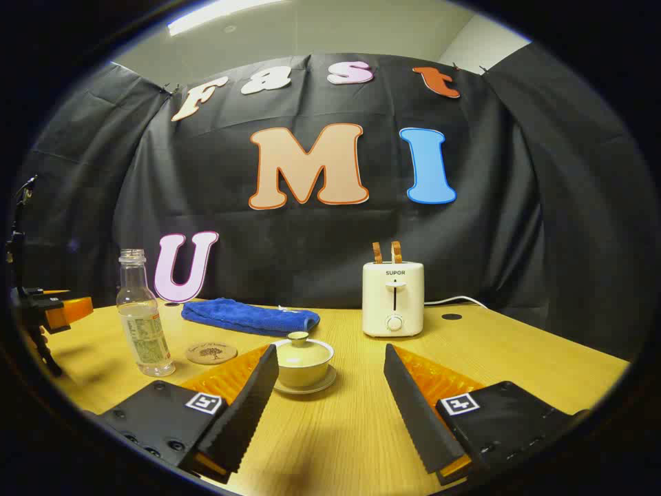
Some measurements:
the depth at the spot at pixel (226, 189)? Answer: About 75.1 centimeters from the camera.
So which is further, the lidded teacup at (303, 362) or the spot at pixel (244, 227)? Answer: The spot at pixel (244, 227) is the more distant one.
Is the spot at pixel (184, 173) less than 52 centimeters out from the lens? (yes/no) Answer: no
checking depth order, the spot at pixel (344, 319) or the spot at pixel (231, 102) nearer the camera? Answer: Looks like the spot at pixel (344, 319).
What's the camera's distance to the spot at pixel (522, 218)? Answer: 60.8 centimeters from the camera.
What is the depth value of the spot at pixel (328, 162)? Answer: I'd say 68.6 centimeters.
